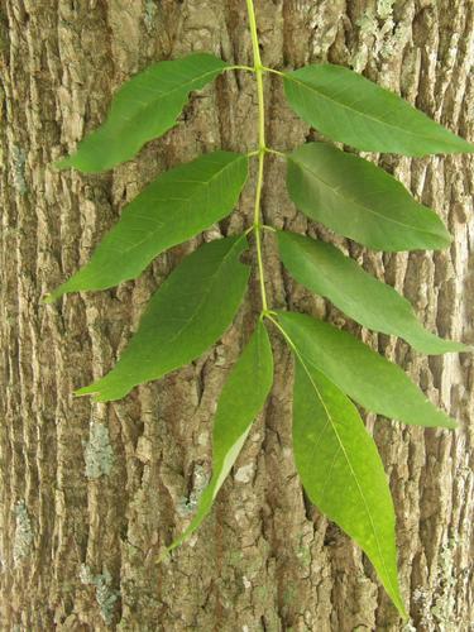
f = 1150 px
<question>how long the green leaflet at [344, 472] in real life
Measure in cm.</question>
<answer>11.3</answer>
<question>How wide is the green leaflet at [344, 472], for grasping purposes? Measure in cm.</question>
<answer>3.2</answer>
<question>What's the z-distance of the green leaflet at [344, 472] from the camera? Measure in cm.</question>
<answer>46.4</answer>
